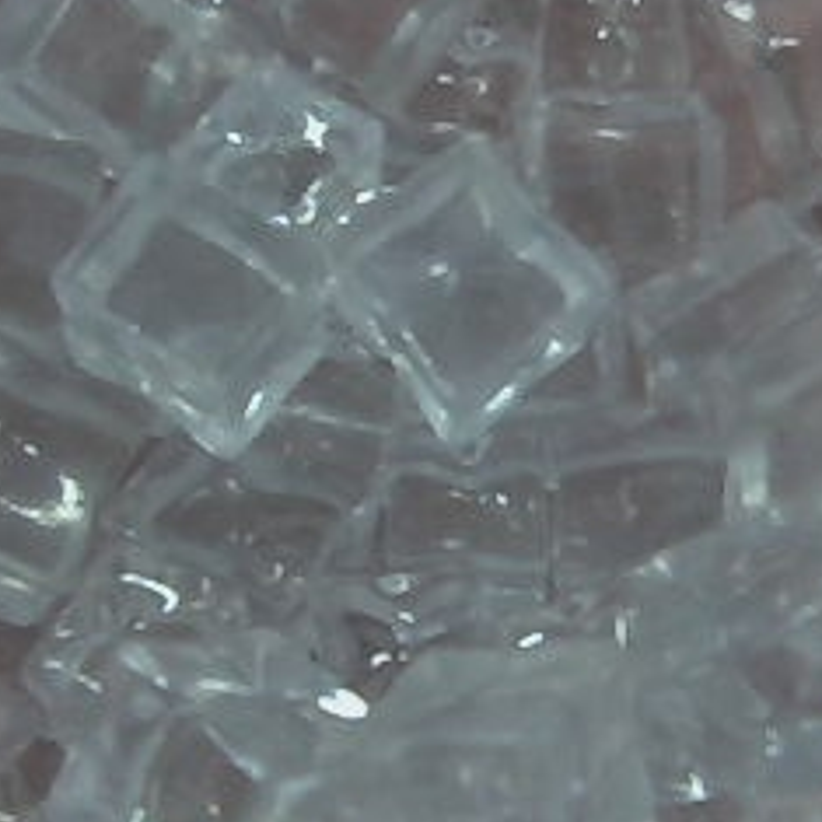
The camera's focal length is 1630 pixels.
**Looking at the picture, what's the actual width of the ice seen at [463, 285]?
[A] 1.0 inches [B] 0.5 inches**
A

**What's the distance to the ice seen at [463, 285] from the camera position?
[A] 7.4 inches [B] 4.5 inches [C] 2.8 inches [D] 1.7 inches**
A

